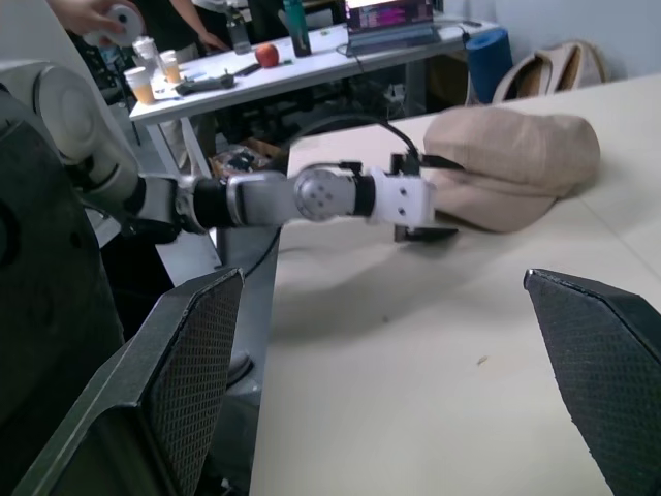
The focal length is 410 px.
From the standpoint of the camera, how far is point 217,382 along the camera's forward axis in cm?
8.1

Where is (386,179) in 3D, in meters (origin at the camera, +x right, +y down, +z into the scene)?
(0.062, -0.070, 0.416)

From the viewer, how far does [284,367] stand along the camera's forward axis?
0.387 meters

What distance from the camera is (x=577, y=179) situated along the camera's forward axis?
1.644 ft

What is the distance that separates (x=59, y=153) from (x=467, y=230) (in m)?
0.415

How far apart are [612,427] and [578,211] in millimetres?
484

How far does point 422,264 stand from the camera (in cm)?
45.4

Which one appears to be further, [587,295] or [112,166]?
[112,166]

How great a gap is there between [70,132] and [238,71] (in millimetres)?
1150

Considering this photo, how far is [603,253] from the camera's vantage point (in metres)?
0.420

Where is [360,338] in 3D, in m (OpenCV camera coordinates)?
(0.034, 0.087, 0.393)

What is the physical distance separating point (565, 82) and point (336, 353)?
108.4 cm

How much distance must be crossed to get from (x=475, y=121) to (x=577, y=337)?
1.542ft

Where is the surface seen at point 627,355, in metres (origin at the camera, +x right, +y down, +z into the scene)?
(0.051, 0.018, 0.068)

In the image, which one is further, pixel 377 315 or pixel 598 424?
pixel 377 315

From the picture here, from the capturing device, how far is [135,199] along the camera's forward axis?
41.1cm

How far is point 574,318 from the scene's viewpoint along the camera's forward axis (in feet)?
0.270

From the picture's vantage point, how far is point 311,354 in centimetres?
39.1

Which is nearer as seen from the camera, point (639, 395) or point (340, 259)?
point (639, 395)

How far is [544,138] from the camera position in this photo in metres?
0.489

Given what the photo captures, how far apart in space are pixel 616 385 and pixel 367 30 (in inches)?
54.03
